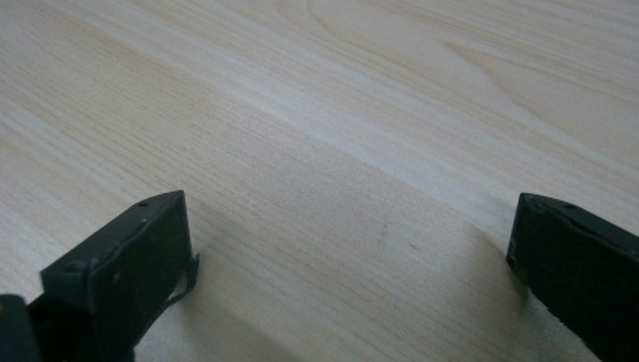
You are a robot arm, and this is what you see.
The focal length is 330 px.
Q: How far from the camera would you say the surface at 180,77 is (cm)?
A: about 13 cm
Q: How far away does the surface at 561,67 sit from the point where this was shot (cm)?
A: about 13 cm
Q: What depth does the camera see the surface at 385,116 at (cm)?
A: about 12 cm
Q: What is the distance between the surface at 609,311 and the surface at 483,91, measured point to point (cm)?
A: about 9 cm
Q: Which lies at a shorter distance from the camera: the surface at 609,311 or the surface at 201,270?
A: the surface at 609,311
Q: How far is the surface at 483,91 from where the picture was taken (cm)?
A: about 13 cm
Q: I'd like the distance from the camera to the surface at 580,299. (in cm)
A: about 7 cm
